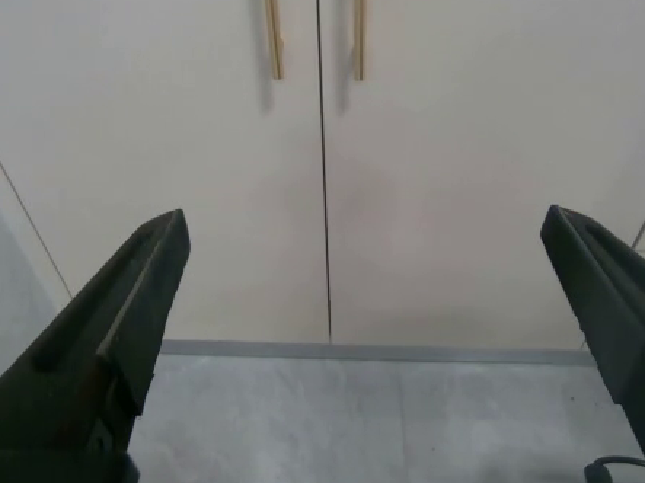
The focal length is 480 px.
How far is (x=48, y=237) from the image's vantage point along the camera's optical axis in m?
0.664

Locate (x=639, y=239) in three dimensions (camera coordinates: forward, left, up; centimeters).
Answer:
(63.6, -43.3, 0.3)

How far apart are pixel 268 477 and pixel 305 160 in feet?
1.623

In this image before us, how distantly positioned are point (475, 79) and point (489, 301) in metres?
0.366

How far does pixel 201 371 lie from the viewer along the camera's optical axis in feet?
2.873

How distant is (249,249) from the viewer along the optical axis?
666mm

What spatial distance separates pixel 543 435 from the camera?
30.07 inches

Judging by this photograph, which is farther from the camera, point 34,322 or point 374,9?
point 34,322

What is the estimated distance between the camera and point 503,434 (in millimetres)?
768

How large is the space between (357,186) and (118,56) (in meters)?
0.298

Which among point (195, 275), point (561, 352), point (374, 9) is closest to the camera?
point (374, 9)

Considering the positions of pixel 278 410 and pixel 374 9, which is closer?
pixel 374 9

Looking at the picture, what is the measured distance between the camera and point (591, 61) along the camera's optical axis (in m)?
0.480

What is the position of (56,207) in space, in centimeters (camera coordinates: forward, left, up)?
(62.9, 34.9, 4.5)

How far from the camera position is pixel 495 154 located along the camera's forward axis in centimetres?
55.6

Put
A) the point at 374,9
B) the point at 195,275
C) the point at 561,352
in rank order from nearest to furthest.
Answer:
1. the point at 374,9
2. the point at 195,275
3. the point at 561,352

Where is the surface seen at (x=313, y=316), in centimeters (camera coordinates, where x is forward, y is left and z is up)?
(75.2, 1.4, -11.8)

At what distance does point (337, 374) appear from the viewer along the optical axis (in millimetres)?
862

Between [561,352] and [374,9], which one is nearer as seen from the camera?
[374,9]

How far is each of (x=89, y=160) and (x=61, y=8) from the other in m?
0.175

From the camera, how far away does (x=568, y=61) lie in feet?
1.576

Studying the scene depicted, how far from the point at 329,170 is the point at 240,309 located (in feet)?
0.949

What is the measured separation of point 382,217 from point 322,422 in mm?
386
